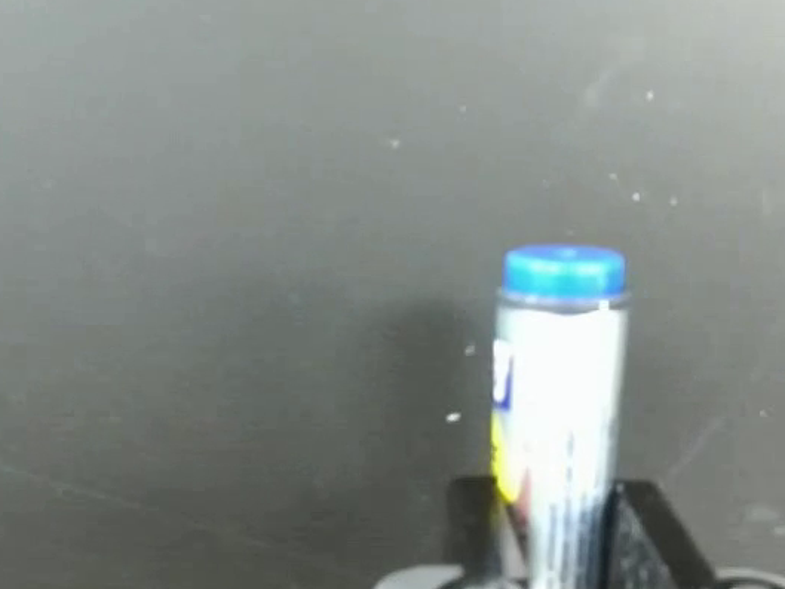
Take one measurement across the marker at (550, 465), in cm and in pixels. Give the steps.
True size ≈ 1.8 cm
Edge pixels: (492, 460), (613, 471)
Apparent size = sqrt((613 - 492)^2 + (471 - 460)^2) = 121 px
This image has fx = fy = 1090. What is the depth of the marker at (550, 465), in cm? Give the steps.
Depth = focal length * true size / apparent size = 1090 * 1.8 / 121 = 16.2 cm
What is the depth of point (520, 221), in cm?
19.9
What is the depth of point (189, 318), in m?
0.200
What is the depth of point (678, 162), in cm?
19.8
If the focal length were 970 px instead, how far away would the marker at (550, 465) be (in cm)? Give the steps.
Depth = focal length * true size / apparent size = 970 * 1.8 / 121 = 14.4 cm
